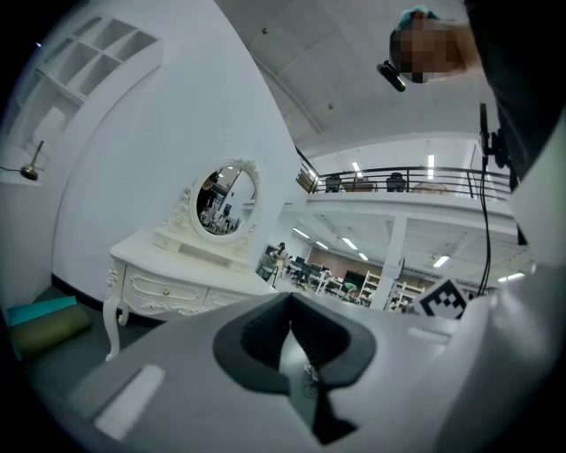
Q: What's the distance from my viewpoint to the spot at pixel column 368, row 178? A rough figure will do.
A: 3.2 metres
Q: How much distance separates the camera from the spot at pixel column 211, row 191? A rough figure will do.
A: 0.9 metres
Q: Distance to the spot at pixel column 315, row 119 exceeds distance to the spot at pixel column 396, row 170 by how much? A rough figure will do.
A: 1.4 metres
Q: If I'm looking through this camera, how far away is the spot at pixel column 233, row 262? A rough figure will do.
A: 0.9 metres
Q: camera to the spot at pixel column 302, row 208 distance pls
A rough figure will do.
A: 3.8 metres
Q: Please determine how far apart the spot at pixel column 385, row 160 and the spot at pixel column 211, row 191 are. A rough figure will do.
A: 5.5 metres
